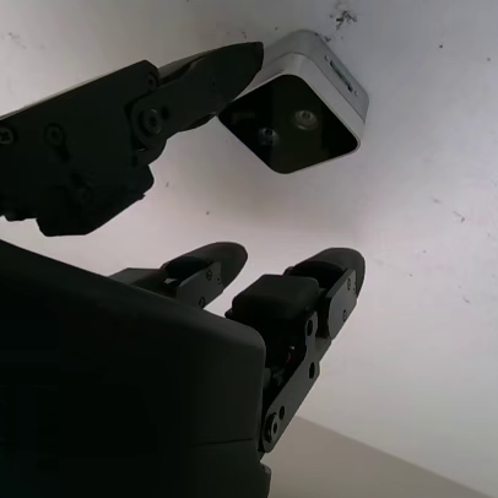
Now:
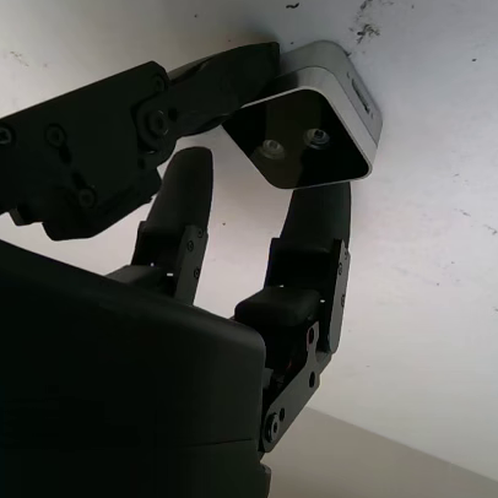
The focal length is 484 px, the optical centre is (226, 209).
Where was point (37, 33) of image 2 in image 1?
[36, 15]
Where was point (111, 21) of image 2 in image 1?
[107, 4]
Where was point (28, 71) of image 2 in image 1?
[25, 54]
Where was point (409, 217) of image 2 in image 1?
[384, 204]
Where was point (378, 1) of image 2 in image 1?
out of view
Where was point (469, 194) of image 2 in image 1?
[439, 180]
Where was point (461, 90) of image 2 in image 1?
[430, 76]
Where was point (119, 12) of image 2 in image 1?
out of view
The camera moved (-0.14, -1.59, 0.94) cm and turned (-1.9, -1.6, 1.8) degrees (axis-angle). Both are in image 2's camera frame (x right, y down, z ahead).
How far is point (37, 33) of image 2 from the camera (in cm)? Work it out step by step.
Match in image 1: (36, 15)
Lens distortion: small
Without the rotation = (36, 15) rotated by (1.9, 1.6, -1.8) degrees = (43, 4)
Disparity in y = 4 - 33 = -29 px
Pixels from centre = 4 - 209 = -205 px
Depth = (focal length × move down - pixels from centre × move ahead) / disparity = (484 × (-1.59) - (-205) × 0.94) / (-29) = (-769.56 - (-192.7)) / (-29) = -576.86 / (-29) = 19.9 cm
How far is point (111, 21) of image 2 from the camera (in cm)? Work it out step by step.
Match in image 1: (107, 4)
Lens distortion: small
Without the rotation = (107, 4) rotated by (1.9, 1.6, -1.8) degrees = (113, -10)
Disparity in y = -10 - 21 = -31 px
Pixels from centre = -10 - 209 = -219 px
Depth = (focal length × move down - pixels from centre × move ahead) / disparity = (484 × (-1.59) - (-219) × 0.94) / (-31) = (-769.56 - (-205.86)) / (-31) = -563.7 / (-31) = 18.2 cm
